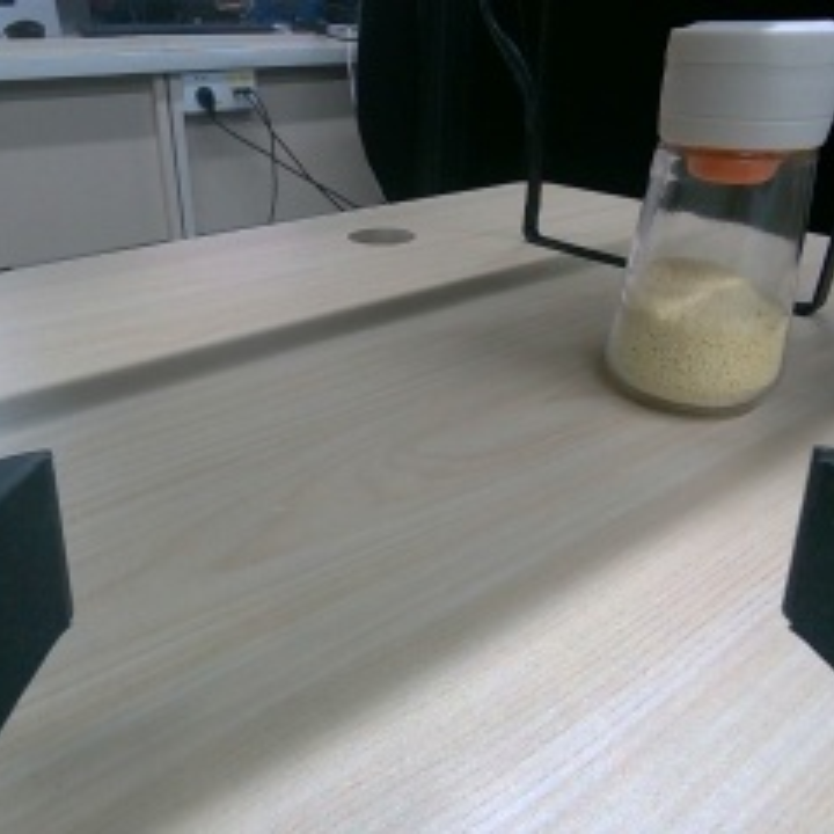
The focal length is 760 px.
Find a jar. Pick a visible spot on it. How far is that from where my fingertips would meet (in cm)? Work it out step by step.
Where the fingertips would meet: pixel (429, 467), depth ≈ 11.4 cm
Jar: pixel (724, 217), depth ≈ 33.4 cm
Ahead = object depth - fingertip depth = 33.4 - 11.4 = 22.0 cm
Right of the fingertips ≈ 15.0 cm
Down from the fingertips ≈ -9.7 cm
Distance = sqrt(ahead^2 + right^2 + down^2) = sqrt(22.0^2 + 15.0^2 + (-9.7)^2) = 28.3 cm
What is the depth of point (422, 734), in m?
0.198
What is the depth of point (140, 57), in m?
1.475
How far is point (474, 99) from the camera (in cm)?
160.1
